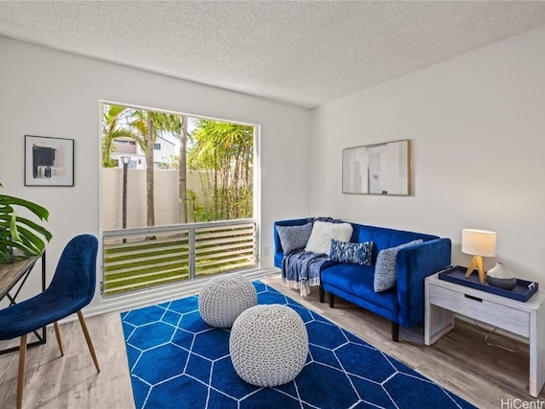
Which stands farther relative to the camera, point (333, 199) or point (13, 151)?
point (333, 199)

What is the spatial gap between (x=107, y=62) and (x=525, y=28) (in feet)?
12.3

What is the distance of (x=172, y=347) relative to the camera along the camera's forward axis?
2275 mm

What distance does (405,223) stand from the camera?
3230mm

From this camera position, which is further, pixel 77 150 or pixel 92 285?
pixel 77 150

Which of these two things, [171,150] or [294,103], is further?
[294,103]

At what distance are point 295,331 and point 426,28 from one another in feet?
8.22

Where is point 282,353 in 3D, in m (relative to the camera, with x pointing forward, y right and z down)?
(1.79, 0.06, 0.94)

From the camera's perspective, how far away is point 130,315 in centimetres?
286

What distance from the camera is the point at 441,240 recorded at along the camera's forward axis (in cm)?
255

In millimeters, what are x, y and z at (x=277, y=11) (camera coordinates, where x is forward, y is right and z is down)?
(2045, 35, -1391)

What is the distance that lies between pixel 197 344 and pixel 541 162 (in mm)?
3113

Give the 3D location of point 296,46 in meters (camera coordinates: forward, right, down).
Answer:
(2.54, 0.21, -1.41)

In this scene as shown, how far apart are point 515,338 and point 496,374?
0.69 meters

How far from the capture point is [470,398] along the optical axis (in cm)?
173

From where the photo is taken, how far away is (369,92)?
3.59 meters

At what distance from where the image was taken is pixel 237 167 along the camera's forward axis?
13.5 ft

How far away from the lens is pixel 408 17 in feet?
6.95

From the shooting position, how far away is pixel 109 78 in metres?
2.93

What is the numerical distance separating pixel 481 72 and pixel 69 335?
434 centimetres

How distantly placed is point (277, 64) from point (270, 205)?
6.31 ft

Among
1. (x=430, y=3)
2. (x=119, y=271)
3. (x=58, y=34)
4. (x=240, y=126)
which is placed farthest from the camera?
(x=240, y=126)

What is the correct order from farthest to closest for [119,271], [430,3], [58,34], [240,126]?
[240,126]
[119,271]
[58,34]
[430,3]
